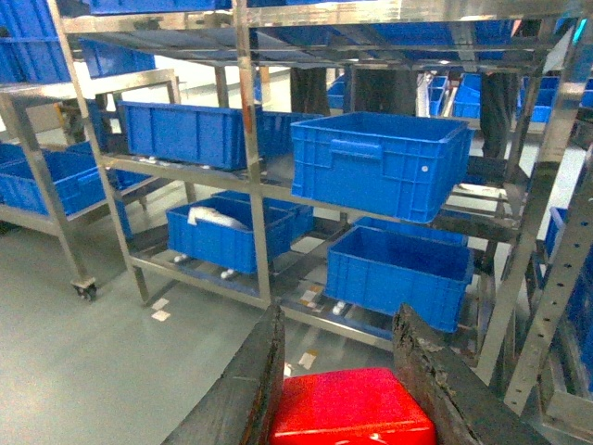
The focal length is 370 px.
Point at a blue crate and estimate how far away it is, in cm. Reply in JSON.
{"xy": [380, 269], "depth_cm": 112.1}
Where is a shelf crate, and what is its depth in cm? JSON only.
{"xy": [301, 212], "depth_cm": 171.6}
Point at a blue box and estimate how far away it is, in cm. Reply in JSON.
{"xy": [384, 164], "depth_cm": 73.1}
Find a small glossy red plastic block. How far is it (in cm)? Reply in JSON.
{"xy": [355, 407], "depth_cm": 8.3}
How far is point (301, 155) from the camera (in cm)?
81.7
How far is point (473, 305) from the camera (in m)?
1.359
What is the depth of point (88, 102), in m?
1.204
